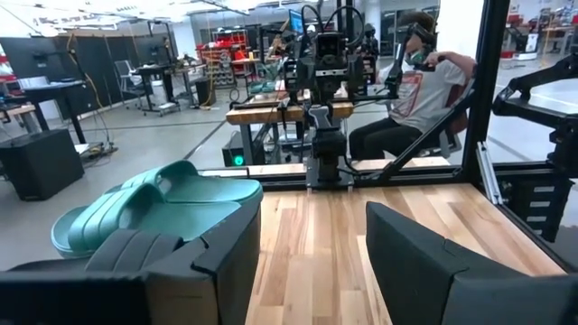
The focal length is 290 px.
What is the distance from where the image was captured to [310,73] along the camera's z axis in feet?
2.146

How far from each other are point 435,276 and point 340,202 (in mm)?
688

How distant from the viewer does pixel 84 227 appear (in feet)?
1.149

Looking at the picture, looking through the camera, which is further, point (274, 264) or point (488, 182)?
point (488, 182)

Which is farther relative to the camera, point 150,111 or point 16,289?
point 150,111

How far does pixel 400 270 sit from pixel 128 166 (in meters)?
3.987

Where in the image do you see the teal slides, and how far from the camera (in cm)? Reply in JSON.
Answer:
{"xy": [158, 203], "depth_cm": 42.7}

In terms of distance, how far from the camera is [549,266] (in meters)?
0.486

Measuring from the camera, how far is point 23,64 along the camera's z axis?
133.70 inches

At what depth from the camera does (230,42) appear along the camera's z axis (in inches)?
210.33

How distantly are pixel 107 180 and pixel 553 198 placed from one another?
367.9 cm

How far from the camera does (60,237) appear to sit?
0.364 m

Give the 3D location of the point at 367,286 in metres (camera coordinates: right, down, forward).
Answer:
(0.126, 0.202, 0.483)

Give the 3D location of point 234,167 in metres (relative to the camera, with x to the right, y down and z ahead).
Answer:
(-0.191, 0.008, 0.992)

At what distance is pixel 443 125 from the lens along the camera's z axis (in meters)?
0.711

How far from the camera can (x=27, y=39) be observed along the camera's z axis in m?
3.438

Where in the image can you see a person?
[420, 76]

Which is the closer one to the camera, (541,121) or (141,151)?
(541,121)

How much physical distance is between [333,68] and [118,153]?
4.211m
